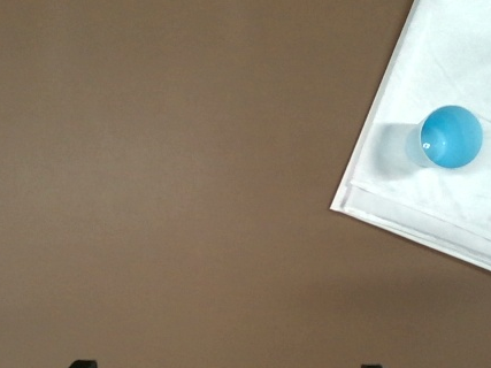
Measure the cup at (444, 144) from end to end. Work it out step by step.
True span ≈ 7.4 cm
Edges: (444, 106), (444, 167)
Apparent span = 167 − 106 = 61 px
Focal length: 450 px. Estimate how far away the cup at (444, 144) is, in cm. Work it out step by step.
Depth = focal length × true span / apparent span = 450 × 7.4 / 61 = 54.6 cm
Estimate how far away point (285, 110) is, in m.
0.608
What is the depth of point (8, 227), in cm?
61.6
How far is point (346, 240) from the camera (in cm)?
61.3
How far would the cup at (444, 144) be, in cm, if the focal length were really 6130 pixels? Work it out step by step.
Depth = focal length × true span / apparent span = 6130 × 7.4 / 61 = 743.6 cm
